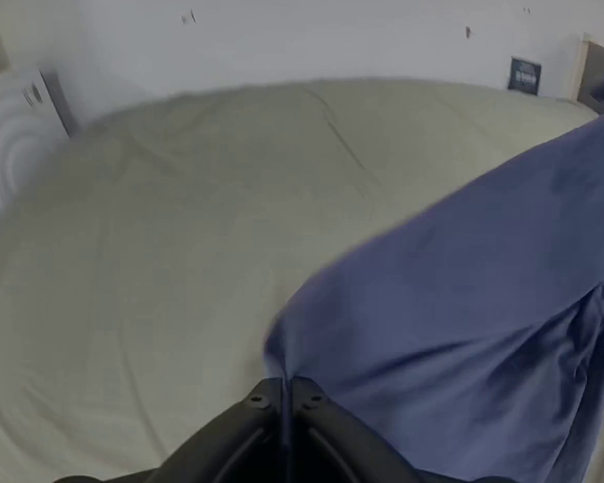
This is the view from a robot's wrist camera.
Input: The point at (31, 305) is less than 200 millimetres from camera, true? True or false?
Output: false
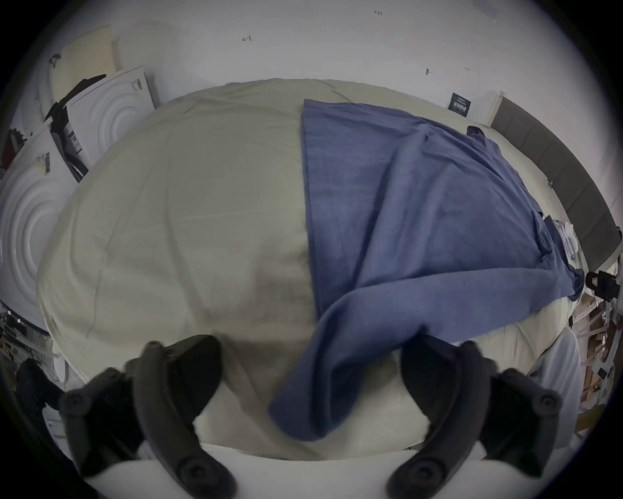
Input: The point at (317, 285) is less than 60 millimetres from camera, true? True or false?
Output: false
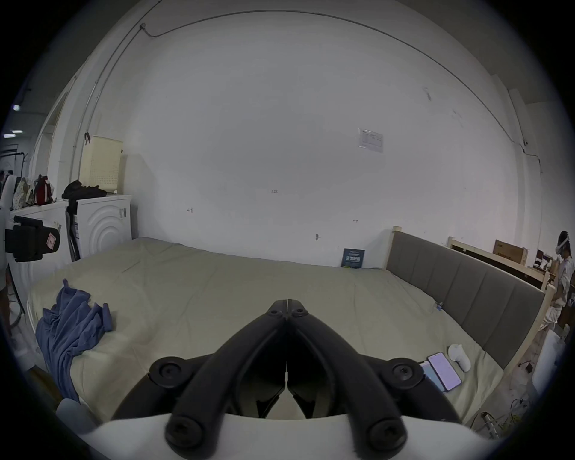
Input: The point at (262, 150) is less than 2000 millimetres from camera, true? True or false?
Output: true
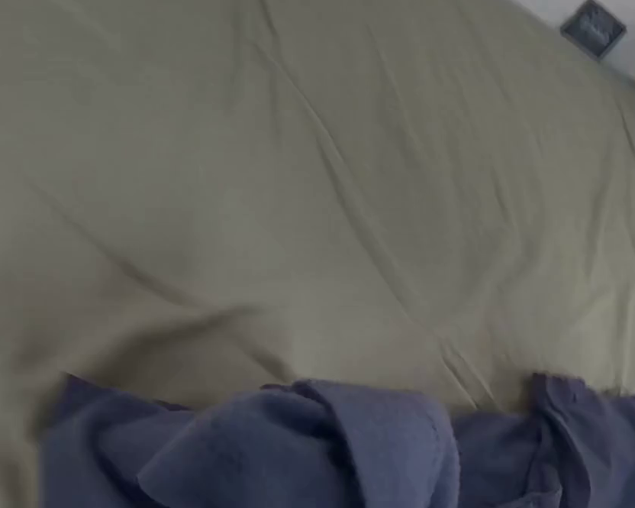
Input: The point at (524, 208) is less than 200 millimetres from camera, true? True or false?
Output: false
